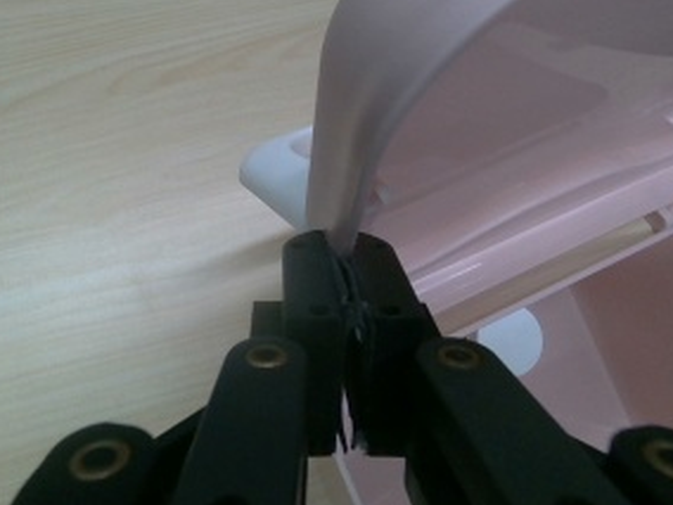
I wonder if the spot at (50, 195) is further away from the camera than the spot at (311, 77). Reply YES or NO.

NO

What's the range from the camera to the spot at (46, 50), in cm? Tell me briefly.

Maybe 29.9 centimetres.

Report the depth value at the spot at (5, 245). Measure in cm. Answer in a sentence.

It's 28.1 centimetres away.

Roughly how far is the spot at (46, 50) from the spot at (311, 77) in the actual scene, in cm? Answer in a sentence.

It's about 16.9 centimetres.

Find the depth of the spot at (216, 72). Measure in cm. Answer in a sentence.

I'd estimate 32.6 centimetres.

